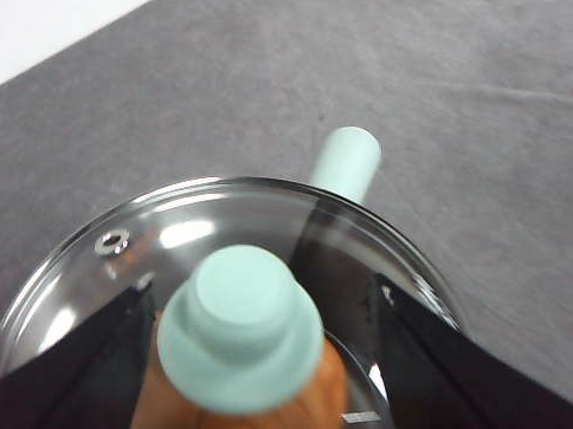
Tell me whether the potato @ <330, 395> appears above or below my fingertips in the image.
Below
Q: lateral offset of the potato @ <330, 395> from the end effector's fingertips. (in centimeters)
2.4 centimeters right
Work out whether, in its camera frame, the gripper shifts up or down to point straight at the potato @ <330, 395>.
Down
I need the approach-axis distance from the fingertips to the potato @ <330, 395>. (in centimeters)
Approximately 4.5 centimeters
